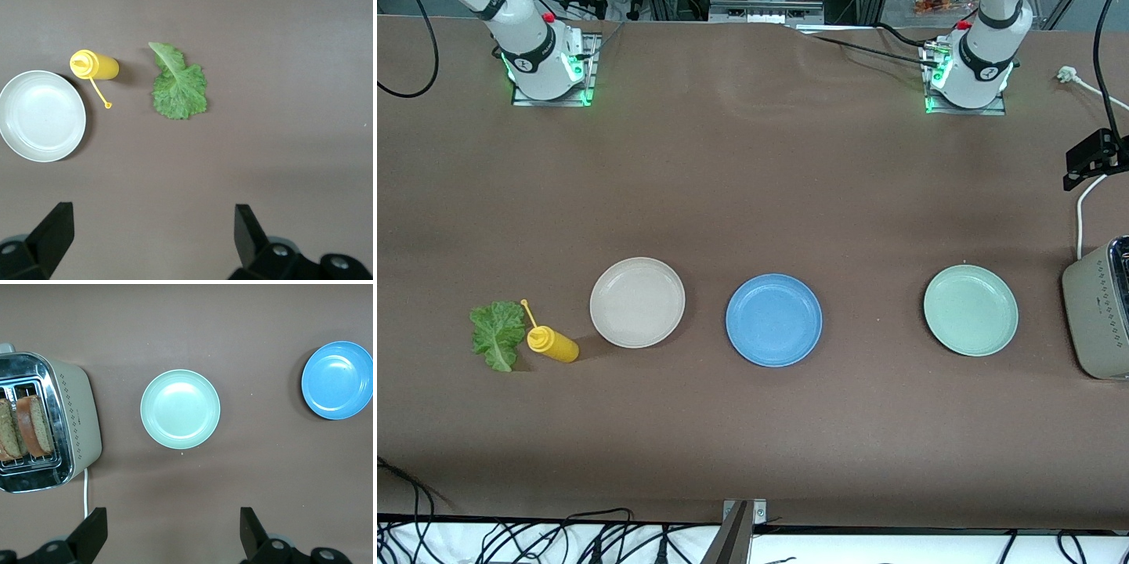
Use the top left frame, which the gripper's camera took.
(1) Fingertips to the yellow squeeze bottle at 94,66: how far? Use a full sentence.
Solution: The yellow squeeze bottle at 94,66 is located 33.2 cm from the end effector's fingertips.
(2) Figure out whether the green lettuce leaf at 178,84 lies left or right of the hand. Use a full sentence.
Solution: Compared with the jaws, the green lettuce leaf at 178,84 is off to the right.
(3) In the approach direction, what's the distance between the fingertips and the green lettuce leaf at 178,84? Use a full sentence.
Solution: The forward offset of the green lettuce leaf at 178,84 from the gripper's fingertips along the tool axis is 40.3 cm.
